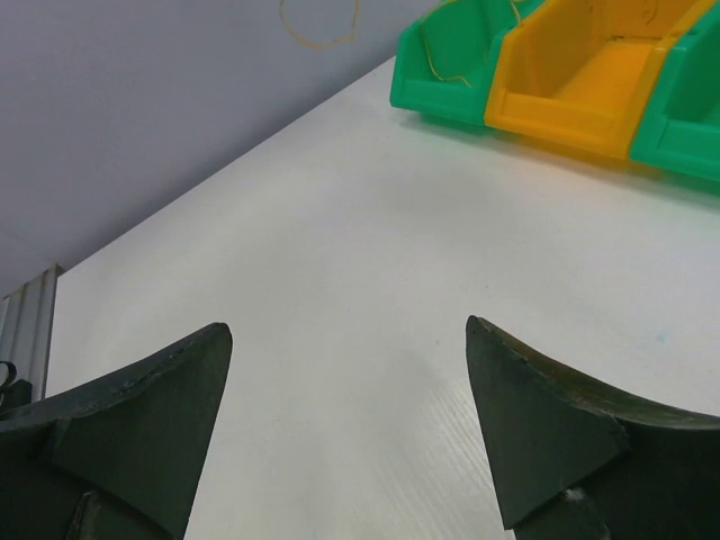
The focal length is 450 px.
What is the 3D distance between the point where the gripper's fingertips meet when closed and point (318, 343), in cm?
18.2

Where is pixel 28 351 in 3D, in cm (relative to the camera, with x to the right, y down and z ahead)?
(-33.7, 7.9, 44.4)

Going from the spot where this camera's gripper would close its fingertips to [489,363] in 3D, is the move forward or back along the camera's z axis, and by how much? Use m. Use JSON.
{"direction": "back", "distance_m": 0.028}

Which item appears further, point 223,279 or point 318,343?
point 223,279

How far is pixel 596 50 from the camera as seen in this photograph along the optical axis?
0.413m

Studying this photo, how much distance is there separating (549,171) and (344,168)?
19.9 cm

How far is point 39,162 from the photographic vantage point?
0.478m

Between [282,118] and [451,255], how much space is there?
1.145 feet

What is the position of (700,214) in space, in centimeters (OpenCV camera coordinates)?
(21.2, -3.7, 27.5)

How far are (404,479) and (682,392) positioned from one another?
149mm

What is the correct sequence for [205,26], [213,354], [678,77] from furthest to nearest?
[205,26] > [678,77] > [213,354]

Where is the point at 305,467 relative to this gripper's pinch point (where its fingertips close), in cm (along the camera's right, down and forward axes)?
(-2.9, 9.9, 12.1)

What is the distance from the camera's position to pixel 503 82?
1.143ft

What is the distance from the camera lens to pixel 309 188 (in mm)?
454

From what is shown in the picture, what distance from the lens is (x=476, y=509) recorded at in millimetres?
222

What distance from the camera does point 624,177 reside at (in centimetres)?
31.6

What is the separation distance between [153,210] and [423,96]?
366mm

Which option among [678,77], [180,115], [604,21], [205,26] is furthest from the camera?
[180,115]

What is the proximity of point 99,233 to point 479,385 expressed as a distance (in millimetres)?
558

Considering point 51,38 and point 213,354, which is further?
point 51,38

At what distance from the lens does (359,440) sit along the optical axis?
268 millimetres

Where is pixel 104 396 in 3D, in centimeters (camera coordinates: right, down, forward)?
(-4.9, 2.4, 8.4)

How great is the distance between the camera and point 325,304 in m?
0.348

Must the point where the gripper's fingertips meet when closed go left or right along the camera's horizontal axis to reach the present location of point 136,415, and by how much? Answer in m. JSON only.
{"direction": "left", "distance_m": 0.040}

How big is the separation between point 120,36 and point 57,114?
0.105 meters

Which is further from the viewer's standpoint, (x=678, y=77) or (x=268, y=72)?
(x=268, y=72)

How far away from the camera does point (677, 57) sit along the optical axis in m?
0.262
